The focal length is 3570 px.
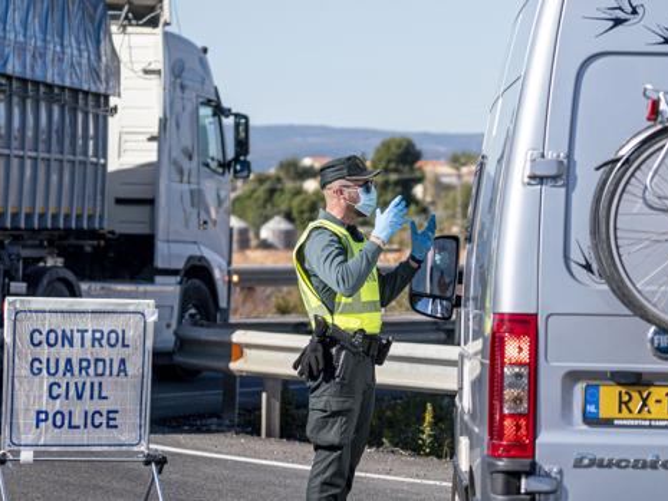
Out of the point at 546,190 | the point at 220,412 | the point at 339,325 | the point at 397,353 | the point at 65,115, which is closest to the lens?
the point at 546,190

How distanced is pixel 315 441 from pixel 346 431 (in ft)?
0.48

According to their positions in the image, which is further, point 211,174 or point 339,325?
point 211,174

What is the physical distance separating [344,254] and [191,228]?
24.2m

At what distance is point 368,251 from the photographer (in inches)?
594

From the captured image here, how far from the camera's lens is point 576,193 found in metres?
11.8

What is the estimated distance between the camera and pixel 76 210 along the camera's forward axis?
3623cm

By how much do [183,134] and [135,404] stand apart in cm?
2173

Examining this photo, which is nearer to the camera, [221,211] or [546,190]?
[546,190]

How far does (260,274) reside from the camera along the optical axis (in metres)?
66.7

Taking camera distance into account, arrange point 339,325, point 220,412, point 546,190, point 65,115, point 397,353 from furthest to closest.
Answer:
1. point 65,115
2. point 220,412
3. point 397,353
4. point 339,325
5. point 546,190

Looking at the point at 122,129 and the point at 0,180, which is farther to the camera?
the point at 122,129

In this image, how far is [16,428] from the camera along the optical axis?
16.6 m

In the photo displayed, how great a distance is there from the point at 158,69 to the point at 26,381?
850 inches

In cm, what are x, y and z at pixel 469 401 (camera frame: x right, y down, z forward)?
(52, 58, 1382)

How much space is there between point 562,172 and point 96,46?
24.9 meters

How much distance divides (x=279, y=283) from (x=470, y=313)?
5244 centimetres

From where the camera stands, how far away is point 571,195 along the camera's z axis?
1183cm

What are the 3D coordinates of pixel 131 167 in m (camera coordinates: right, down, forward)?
(-2.19, -0.90, 38.63)

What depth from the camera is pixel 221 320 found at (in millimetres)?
41256

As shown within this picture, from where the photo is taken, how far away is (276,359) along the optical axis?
2624 cm

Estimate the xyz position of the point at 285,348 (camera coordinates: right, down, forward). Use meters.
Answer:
(-0.36, 0.72, 26.13)

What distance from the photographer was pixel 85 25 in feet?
119
